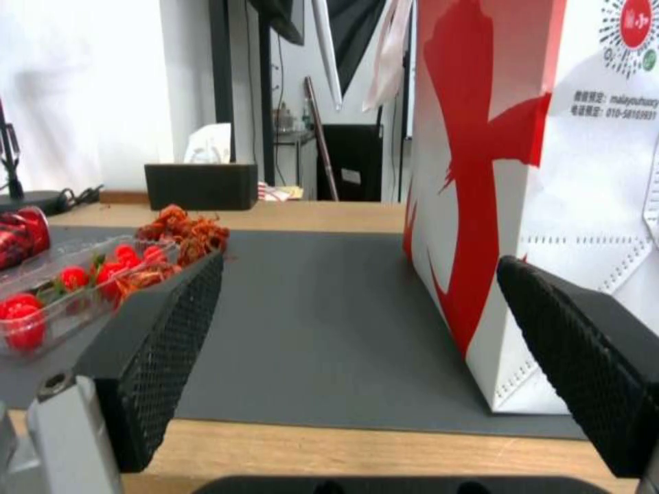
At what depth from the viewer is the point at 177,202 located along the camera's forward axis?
75.5 centimetres

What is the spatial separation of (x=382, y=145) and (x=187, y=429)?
2582mm

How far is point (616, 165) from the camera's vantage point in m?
0.198

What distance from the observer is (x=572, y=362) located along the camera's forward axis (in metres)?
0.089

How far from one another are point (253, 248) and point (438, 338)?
32.8 cm

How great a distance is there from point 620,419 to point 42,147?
114.9cm

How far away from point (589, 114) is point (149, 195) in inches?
31.40

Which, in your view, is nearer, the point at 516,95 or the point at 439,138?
the point at 516,95

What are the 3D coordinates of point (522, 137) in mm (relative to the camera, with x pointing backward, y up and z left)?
(-201, 50, -117)

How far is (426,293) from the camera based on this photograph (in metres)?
0.397

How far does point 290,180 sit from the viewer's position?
192.3 centimetres

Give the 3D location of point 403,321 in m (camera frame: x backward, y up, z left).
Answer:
(-0.345, -0.058, -0.075)

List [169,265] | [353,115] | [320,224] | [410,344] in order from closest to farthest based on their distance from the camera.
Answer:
1. [410,344]
2. [169,265]
3. [320,224]
4. [353,115]

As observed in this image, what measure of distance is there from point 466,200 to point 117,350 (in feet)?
0.836

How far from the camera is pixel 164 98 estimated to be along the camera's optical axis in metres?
0.812

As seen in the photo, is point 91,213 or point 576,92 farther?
point 91,213

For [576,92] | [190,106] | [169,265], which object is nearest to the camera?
[576,92]

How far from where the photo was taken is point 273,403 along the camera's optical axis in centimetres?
25.0

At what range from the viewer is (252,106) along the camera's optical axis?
1.309 m

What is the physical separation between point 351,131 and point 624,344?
2.701m

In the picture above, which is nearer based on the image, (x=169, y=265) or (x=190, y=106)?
(x=169, y=265)

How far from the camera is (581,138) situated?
19.4cm

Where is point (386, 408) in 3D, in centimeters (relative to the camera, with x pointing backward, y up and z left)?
(-24.4, -8.9, -4.1)
